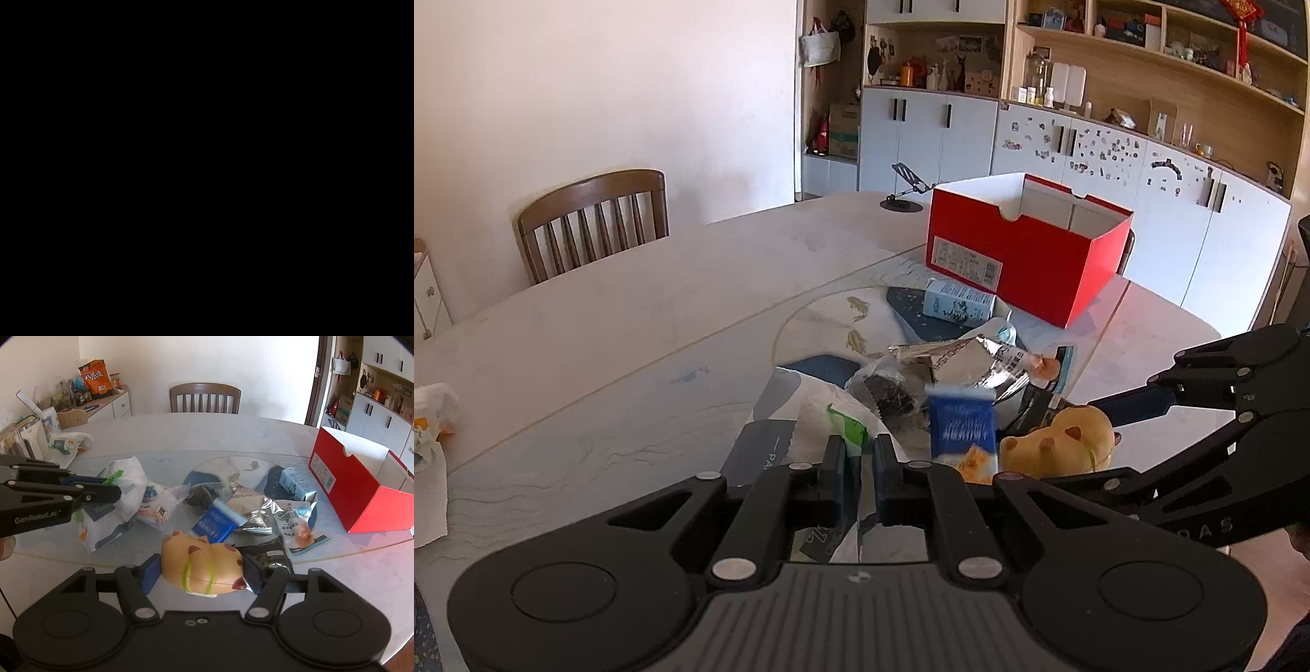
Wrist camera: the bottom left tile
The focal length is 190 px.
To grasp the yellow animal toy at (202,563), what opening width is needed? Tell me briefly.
Roughly 3.8 centimeters.
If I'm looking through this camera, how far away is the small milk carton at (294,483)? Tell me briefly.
Roughly 28.5 centimeters from the viewpoint.
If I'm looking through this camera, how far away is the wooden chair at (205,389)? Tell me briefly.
Approximately 98.8 centimeters.
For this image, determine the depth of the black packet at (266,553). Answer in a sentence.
It's about 19.5 centimeters away.
